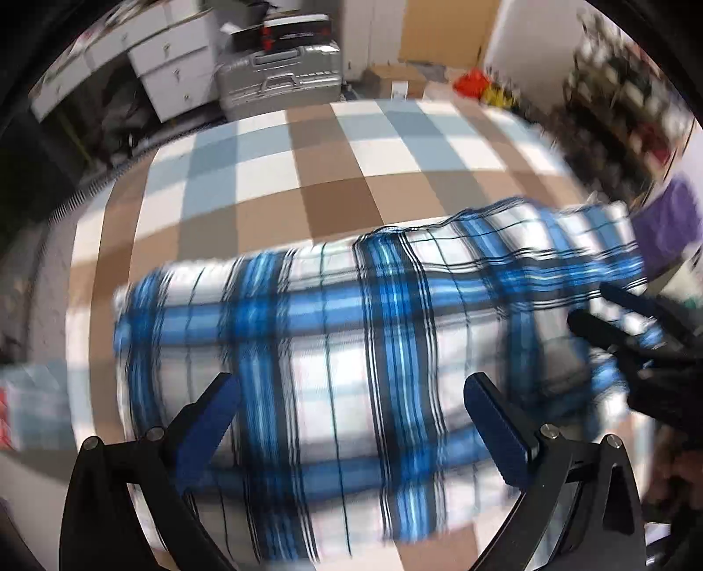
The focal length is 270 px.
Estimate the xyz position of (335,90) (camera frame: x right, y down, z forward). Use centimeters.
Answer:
(-5.8, -80.1, 82.0)

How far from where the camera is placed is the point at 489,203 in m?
0.254

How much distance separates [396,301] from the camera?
0.562 ft

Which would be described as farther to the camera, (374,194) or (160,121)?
(160,121)

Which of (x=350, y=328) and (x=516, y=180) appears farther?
(x=516, y=180)

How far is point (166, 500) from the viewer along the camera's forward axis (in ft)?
0.122

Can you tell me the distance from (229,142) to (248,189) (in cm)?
10.0

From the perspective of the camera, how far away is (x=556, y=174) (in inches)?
11.56

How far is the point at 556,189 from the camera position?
279mm

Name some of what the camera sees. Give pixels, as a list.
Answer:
- blue-and-white plaid garment [352, 360]

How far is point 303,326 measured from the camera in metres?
0.163

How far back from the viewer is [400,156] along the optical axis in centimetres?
27.5

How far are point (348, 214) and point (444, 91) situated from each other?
57.98 inches

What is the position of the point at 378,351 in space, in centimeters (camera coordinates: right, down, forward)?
(1.7, 3.1, 16.3)

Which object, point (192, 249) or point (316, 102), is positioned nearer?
point (192, 249)

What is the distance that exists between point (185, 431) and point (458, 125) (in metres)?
0.428

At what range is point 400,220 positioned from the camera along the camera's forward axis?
0.798ft

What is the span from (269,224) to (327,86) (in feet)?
2.999
